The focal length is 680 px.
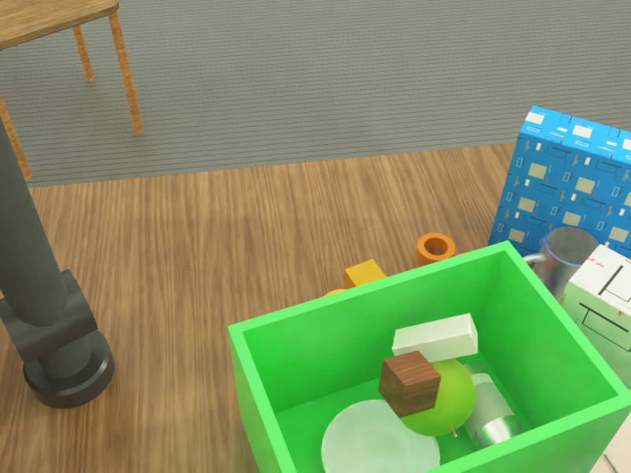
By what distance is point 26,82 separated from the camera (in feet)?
8.08

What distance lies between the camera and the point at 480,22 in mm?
2778

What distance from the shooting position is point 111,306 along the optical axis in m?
0.85

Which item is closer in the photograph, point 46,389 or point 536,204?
point 46,389

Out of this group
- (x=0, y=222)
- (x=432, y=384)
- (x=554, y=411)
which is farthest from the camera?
(x=554, y=411)

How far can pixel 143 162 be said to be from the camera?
216.5 cm

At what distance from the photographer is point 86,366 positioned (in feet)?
2.47

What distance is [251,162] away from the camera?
7.107 ft

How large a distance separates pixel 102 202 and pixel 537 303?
62.3 cm

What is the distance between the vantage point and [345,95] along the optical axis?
2.42m

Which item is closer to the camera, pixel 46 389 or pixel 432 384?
pixel 432 384

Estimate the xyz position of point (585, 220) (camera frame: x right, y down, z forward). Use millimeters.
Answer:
(327, -20, 826)

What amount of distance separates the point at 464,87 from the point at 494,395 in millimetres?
1920

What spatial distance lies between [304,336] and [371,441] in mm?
151

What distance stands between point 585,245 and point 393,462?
0.36 metres

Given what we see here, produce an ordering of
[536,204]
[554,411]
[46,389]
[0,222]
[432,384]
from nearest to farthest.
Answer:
[0,222]
[432,384]
[554,411]
[46,389]
[536,204]

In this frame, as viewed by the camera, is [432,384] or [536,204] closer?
[432,384]

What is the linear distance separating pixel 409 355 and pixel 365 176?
0.44m

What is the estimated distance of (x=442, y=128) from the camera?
229.7 cm

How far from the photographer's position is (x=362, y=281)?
2.746 ft

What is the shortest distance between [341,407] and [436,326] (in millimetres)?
160

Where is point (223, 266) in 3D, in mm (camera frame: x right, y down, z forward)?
(-121, 39, 901)

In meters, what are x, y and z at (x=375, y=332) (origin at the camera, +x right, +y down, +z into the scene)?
(0.062, 0.100, 0.710)
